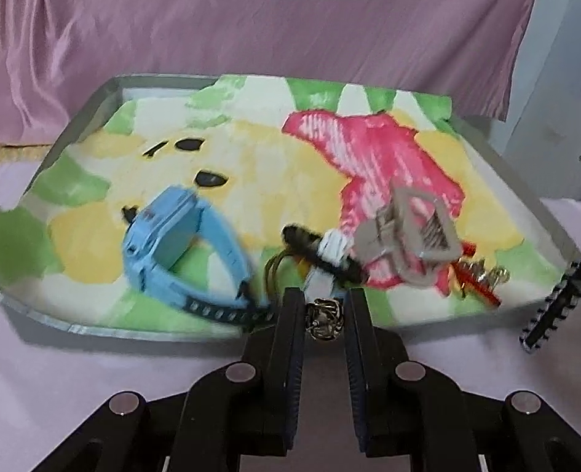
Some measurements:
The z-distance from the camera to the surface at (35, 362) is 14.4 centimeters.
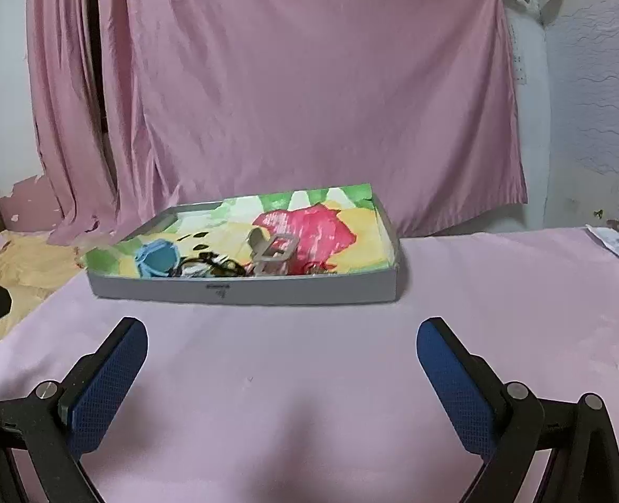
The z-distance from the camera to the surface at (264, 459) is 16.0 centimeters.
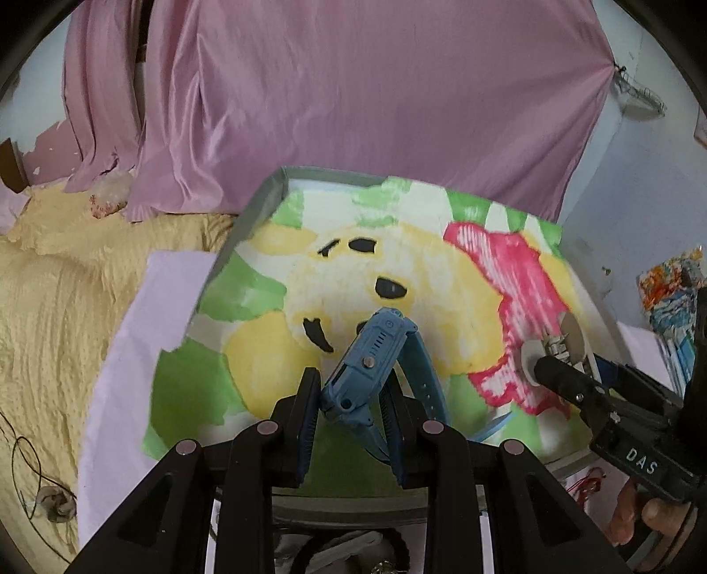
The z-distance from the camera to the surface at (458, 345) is 17.0 centimeters.
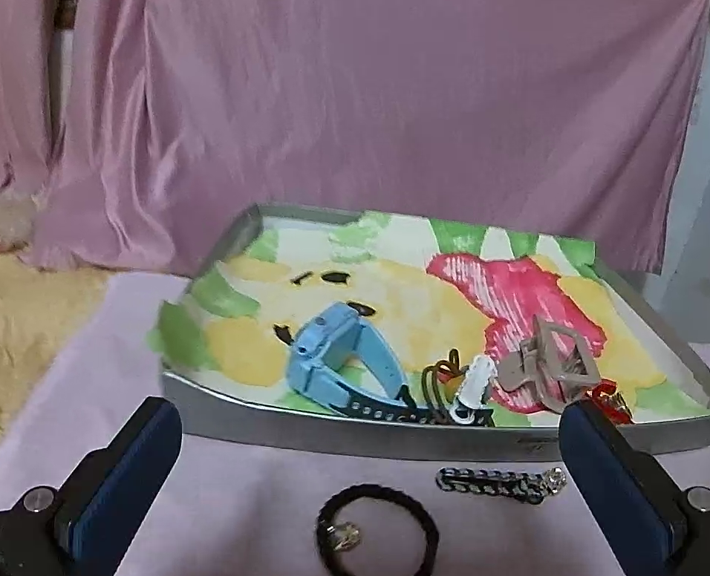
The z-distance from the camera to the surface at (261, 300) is 31.5 centimeters.
